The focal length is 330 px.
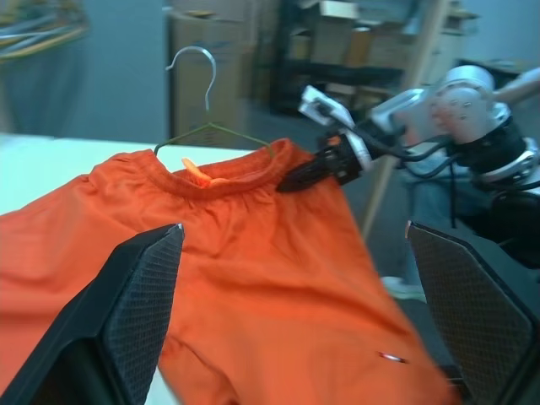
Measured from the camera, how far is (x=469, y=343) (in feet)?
0.241

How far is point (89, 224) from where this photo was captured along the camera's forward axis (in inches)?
13.06

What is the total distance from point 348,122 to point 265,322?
0.222 metres

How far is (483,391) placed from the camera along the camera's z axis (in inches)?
2.77

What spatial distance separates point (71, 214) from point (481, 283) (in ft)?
1.232

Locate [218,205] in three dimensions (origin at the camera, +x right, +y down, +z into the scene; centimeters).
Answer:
(-6.2, 0.2, 39.4)

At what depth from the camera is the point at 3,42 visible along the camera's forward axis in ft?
1.578

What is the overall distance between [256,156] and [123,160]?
16.5 centimetres

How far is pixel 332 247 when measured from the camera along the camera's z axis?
36.9 cm

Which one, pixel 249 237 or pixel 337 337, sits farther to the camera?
pixel 249 237

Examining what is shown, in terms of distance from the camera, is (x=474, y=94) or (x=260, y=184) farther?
(x=260, y=184)

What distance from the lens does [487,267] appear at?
7.0 cm

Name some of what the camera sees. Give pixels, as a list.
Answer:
- wire hanger (208,54)

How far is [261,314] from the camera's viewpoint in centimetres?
30.1

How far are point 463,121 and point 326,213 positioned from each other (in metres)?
0.170

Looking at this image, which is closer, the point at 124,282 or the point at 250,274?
the point at 124,282

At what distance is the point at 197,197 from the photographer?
39.2 cm

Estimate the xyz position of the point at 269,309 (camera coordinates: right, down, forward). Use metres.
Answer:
(-0.002, 0.098, 0.306)
